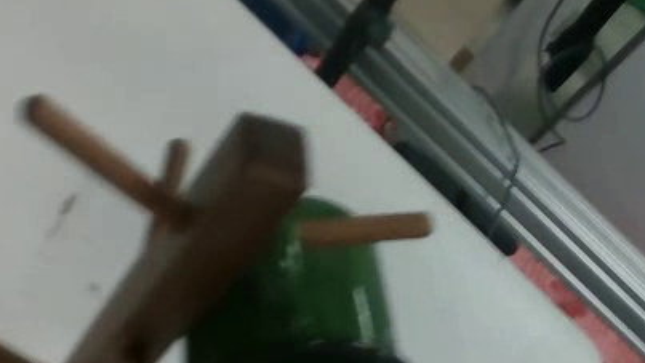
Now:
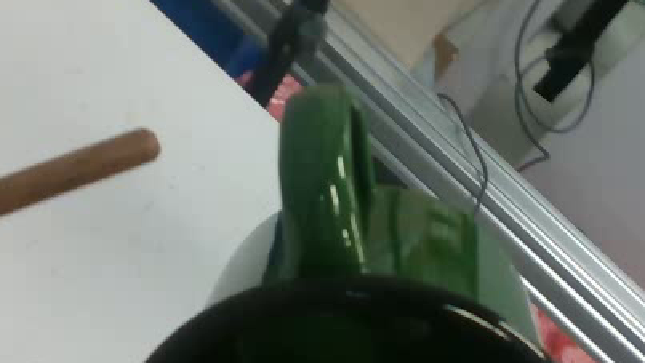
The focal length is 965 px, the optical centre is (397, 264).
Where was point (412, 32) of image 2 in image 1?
[451, 31]
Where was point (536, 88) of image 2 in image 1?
[545, 80]
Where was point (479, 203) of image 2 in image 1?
[511, 185]
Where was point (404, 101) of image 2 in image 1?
[444, 92]
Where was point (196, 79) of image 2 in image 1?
[282, 72]
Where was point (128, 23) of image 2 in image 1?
[224, 22]
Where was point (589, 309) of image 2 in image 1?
[607, 279]
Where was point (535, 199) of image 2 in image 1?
[559, 181]
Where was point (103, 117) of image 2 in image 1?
[213, 105]
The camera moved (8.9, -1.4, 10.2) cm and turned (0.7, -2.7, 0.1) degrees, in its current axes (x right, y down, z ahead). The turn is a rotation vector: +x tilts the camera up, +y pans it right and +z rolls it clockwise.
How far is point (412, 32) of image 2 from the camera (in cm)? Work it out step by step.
In image 1: (451, 31)
Lens distortion: small
Without the rotation = (451, 31) rotated by (-0.7, 2.7, -0.1) degrees = (496, 42)
Parallax in x = 496 - 412 = 84 px
Pixels from centre = 496 - 397 = 99 px
Depth = (focal length * move right - pixels from centre * move ahead) / parallax = (965 * 8.9 - 99 * 10.2) / 84 = (8588.5 - 1009.8) / 84 = 7578.7 / 84 = 90.2 cm
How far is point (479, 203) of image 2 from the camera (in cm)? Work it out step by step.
In image 1: (511, 185)
Lens distortion: small
Without the rotation = (511, 185) rotated by (-0.7, 2.7, -0.1) degrees = (557, 196)
Parallax in x = 557 - 479 = 78 px
Pixels from centre = 557 - 397 = 160 px
Depth = (focal length * move right - pixels from centre * move ahead) / parallax = (965 * 8.9 - 160 * 10.2) / 78 = (8588.5 - 1632) / 78 = 6956.5 / 78 = 89.2 cm
